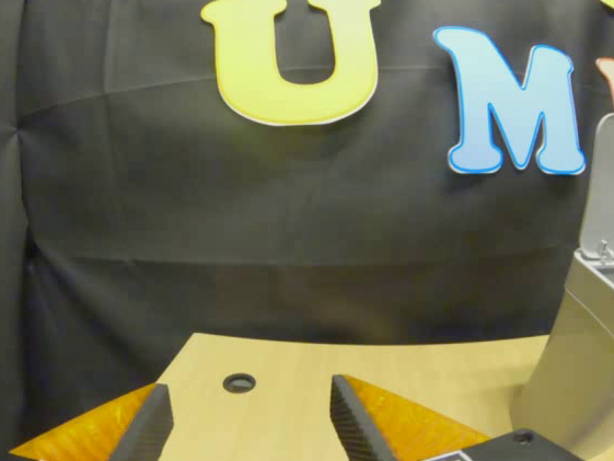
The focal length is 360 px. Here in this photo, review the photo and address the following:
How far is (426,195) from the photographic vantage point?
2.177 feet

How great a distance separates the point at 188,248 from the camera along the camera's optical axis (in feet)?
2.42

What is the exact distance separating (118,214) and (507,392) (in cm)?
94.0

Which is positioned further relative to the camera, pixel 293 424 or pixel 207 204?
pixel 207 204

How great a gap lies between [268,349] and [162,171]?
0.49 metres

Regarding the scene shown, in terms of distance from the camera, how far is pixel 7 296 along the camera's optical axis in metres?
0.62

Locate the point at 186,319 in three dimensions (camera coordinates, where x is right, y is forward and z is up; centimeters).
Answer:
(-28.2, 77.9, -24.4)

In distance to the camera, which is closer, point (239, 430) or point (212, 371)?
point (239, 430)

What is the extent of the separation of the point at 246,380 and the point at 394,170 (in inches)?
20.77

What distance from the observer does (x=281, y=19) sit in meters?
0.61

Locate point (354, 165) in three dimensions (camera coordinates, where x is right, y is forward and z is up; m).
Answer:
(0.094, 0.667, 0.141)

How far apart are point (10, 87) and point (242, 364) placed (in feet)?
3.19

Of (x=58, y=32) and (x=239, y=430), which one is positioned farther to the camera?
(x=58, y=32)

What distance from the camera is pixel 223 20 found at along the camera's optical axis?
2.024 feet

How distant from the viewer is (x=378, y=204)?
0.68 m

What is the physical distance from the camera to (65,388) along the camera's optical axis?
808 millimetres

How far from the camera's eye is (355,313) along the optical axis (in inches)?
28.62
